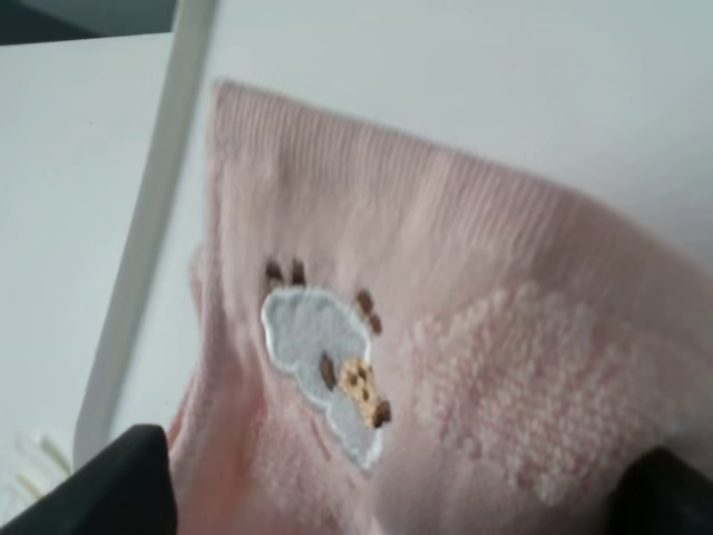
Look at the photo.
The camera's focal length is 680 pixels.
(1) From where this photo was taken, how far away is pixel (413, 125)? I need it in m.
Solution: Approx. 0.189 meters.
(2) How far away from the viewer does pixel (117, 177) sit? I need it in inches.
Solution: Approx. 12.2 inches.
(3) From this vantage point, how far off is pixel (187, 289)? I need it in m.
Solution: Approx. 0.262 meters.
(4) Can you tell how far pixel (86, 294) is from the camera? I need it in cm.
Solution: Approx. 32.2 centimeters.
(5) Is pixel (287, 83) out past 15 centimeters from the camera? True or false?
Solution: True.
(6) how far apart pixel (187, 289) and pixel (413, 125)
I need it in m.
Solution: Approx. 0.120 meters.
